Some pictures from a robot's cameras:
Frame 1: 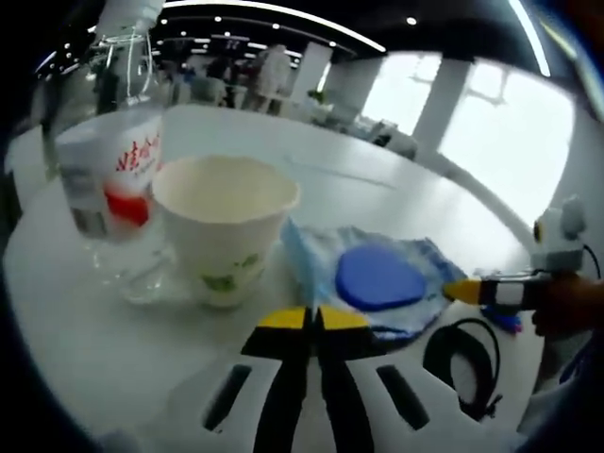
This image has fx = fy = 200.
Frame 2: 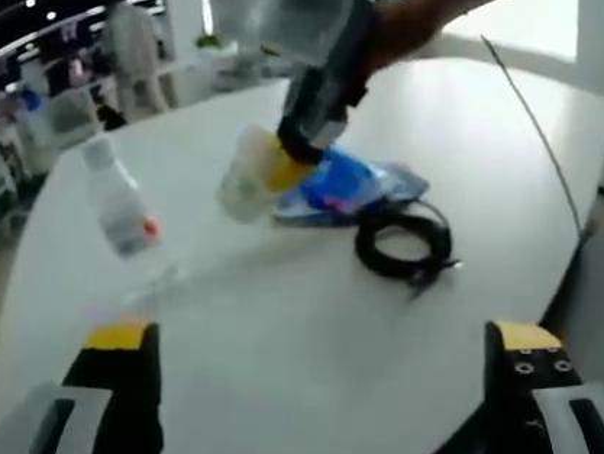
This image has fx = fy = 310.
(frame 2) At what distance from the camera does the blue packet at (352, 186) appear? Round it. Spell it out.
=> thirty-seven centimetres
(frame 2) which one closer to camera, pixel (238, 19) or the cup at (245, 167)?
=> the cup at (245, 167)
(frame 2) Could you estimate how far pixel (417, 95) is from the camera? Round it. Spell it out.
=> eighty-seven centimetres
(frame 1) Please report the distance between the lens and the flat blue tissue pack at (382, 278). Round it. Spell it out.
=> sixteen centimetres
